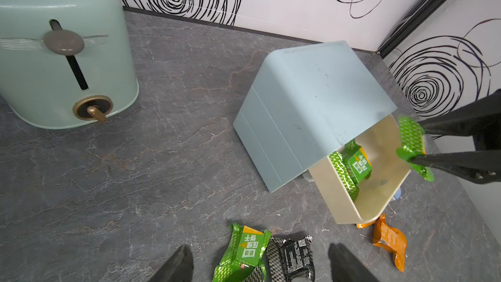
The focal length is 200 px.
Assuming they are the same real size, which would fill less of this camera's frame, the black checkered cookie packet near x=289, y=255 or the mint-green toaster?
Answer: the black checkered cookie packet
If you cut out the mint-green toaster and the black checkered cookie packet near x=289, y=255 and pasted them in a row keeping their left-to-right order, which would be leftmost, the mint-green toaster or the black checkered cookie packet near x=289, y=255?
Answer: the mint-green toaster
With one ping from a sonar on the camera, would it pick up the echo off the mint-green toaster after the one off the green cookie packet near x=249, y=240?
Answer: no
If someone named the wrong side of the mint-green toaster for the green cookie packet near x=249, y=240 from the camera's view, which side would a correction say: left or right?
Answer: right
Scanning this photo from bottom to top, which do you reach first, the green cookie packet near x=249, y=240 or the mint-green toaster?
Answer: the green cookie packet
